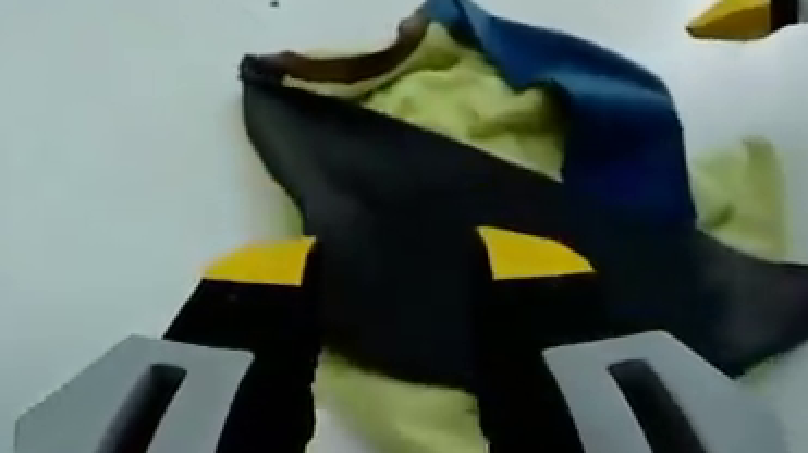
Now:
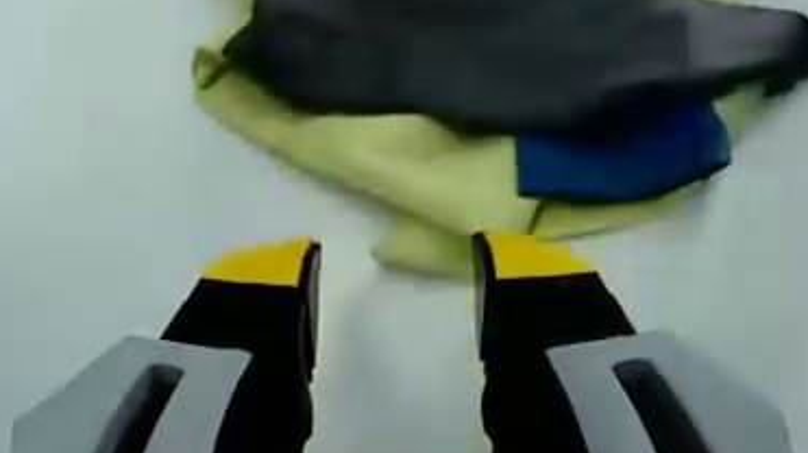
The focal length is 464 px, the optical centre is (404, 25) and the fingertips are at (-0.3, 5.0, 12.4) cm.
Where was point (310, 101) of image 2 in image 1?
[352, 352]
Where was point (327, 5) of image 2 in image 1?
[375, 245]
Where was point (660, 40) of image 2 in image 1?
[699, 317]
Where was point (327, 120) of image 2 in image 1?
[370, 380]
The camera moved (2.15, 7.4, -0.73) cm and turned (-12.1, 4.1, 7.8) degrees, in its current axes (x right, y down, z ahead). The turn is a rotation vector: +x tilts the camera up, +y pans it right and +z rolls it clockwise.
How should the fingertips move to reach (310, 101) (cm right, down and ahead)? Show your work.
In image 1: (352, 352)
Lens distortion: too large to triangulate
Depth by eye ≈ 18.6 cm
Right of the camera = (x - centre x) × depth / focal length = (310 - 404) × 18.6 / 464 = -3.8 cm
Down from the camera = (y - centre y) × depth / focal length = (101 - 25) × 18.6 / 464 = 3.0 cm
From the fingertips = (right, down, depth) - fingertips = (-3.8, 3.0, 18.6) - (-0.3, 5.0, 12.4) = (-3.5, -2.0, 6.2) cm
If I closed now, would that point be between the fingertips? no
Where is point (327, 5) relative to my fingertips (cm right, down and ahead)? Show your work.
In image 1: (375, 245)
Lens distortion: too large to triangulate
Depth by eye ≈ 21.2 cm
Right of the camera = (x - centre x) × depth / focal length = (327 - 404) × 21.2 / 464 = -3.5 cm
Down from the camera = (y - centre y) × depth / focal length = (5 - 25) × 21.2 / 464 = -0.9 cm
From the fingertips = (right, down, depth) - fingertips = (-3.5, -0.9, 21.2) - (-0.3, 5.0, 12.4) = (-3.2, -5.9, 8.8) cm
If I closed now, would that point be between the fingertips? no
